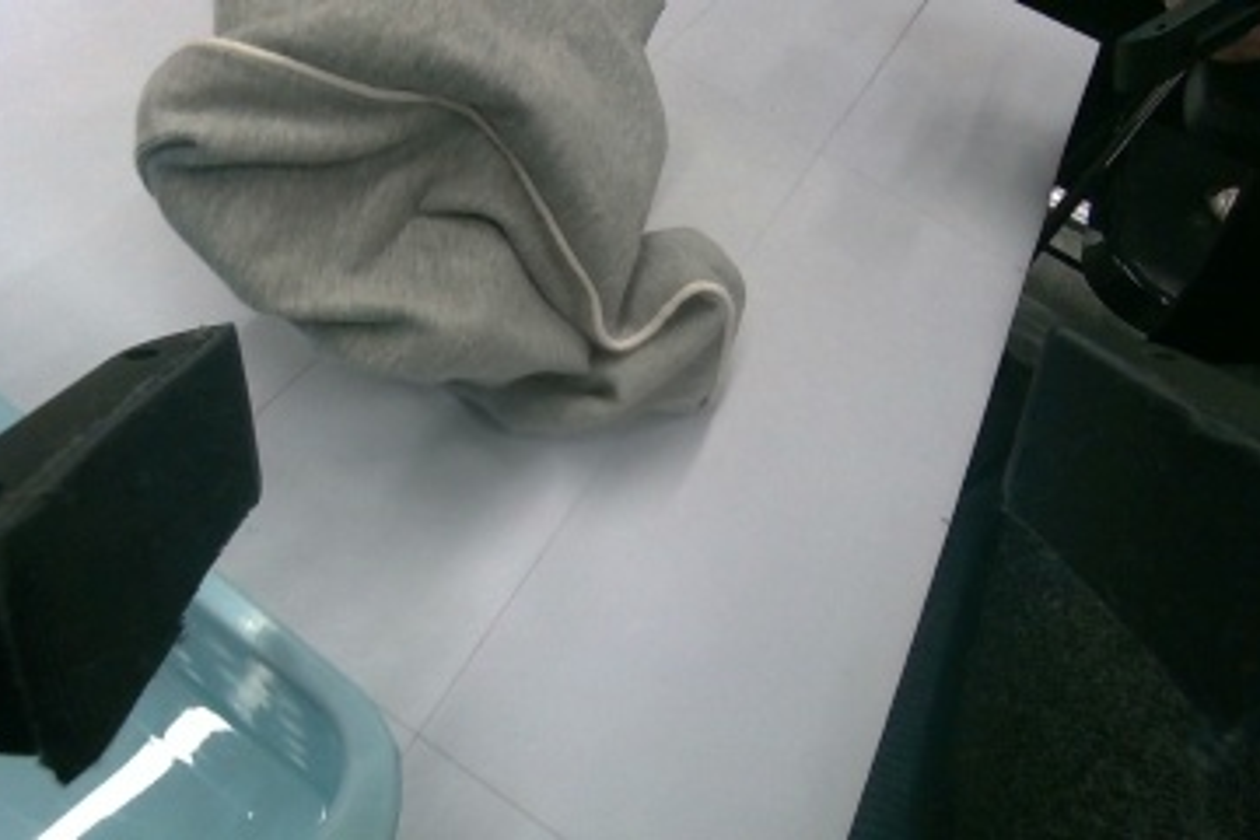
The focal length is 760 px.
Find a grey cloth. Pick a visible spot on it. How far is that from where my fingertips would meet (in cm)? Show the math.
Where the fingertips would meet: at (618, 387), depth ≈ 10.8 cm
Grey cloth: at (400, 148), depth ≈ 18.0 cm
Ahead = object depth − fingertip depth = 18.0 − 10.8 = 7.2 cm
Right of the fingertips ≈ -4.8 cm
Down from the fingertips ≈ -6.0 cm
Straight-line distance = √(ahead² + right² + down²) = √(7.2² + (-4.8)² + (-6.0)²) = 10.5 cm
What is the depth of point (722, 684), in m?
0.211
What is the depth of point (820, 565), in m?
0.239
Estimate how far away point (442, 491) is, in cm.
22.3
